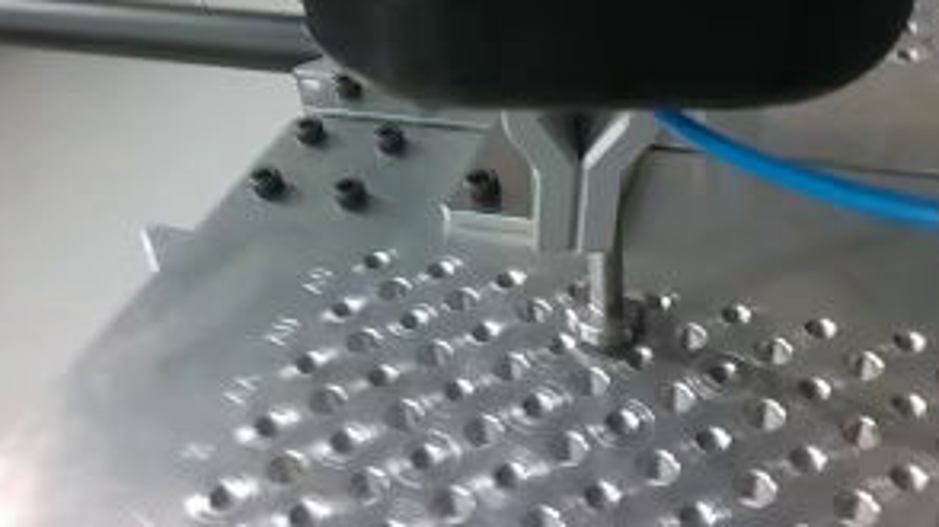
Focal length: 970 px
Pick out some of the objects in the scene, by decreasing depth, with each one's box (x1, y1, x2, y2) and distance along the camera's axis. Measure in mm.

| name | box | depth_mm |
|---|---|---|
| black socket screw | [291, 118, 326, 147] | 325 |
| black socket screw | [374, 125, 406, 157] | 316 |
| black socket screw | [249, 166, 287, 201] | 303 |
| black socket screw | [332, 179, 370, 214] | 294 |
| black socket screw | [463, 169, 501, 208] | 282 |
| small metal block | [569, 297, 645, 355] | 238 |

